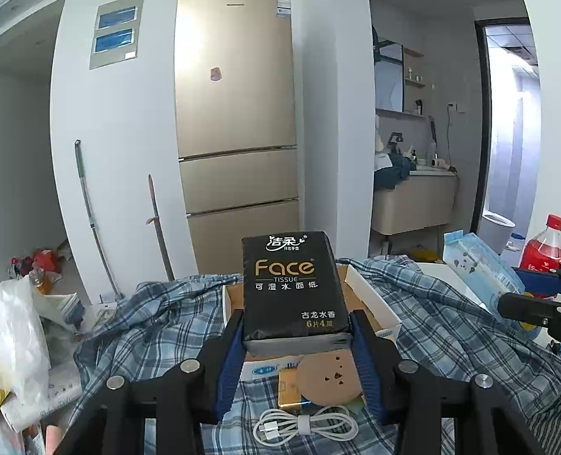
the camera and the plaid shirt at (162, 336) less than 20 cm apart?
No.

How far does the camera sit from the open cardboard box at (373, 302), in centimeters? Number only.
41.2

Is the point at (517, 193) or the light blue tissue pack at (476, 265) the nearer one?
light blue tissue pack at (476, 265)

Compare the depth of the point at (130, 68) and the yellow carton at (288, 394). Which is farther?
point at (130, 68)

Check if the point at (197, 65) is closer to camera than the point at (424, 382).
No.

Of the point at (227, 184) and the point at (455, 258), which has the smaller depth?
point at (455, 258)

